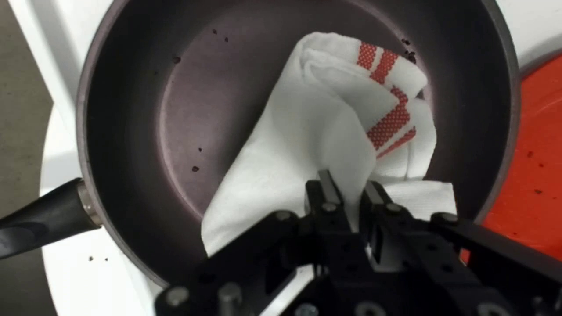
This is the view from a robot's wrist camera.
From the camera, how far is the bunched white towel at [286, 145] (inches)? Estimated at 6.6 inches.
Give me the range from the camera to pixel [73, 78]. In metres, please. Estimated at 0.263 metres.
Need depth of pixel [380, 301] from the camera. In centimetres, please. Around 7.4 centimetres.
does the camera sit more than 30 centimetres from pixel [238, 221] no
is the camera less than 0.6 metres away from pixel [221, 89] yes
